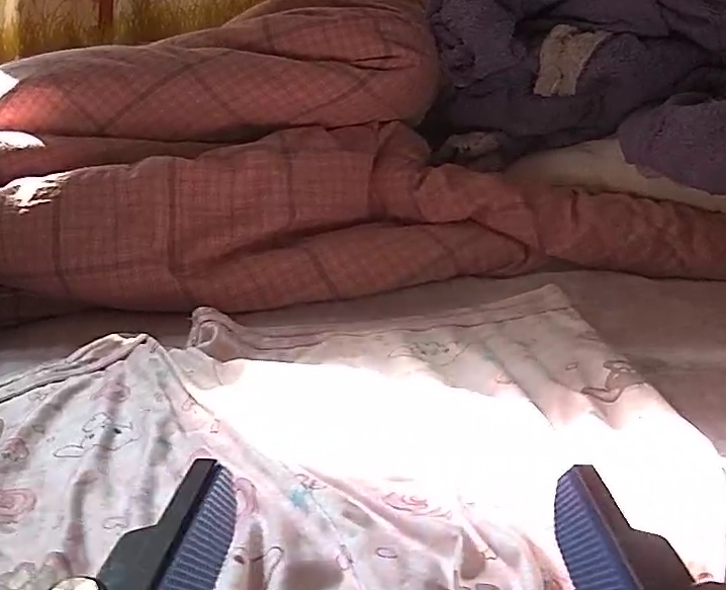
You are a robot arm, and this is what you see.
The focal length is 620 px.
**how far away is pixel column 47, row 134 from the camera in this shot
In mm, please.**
About 583 mm.

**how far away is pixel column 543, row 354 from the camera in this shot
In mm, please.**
About 400 mm.

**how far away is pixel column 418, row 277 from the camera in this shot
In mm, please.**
About 585 mm.

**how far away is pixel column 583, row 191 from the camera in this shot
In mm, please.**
About 617 mm.

